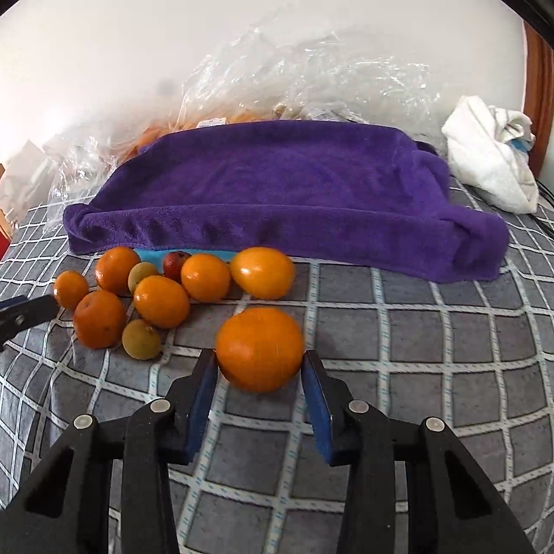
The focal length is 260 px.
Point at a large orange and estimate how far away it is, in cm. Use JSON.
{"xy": [259, 345], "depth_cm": 10.2}
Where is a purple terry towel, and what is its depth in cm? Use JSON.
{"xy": [350, 193], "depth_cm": 21.2}
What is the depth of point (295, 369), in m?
0.11
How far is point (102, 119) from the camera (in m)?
0.43
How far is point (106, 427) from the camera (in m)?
0.07
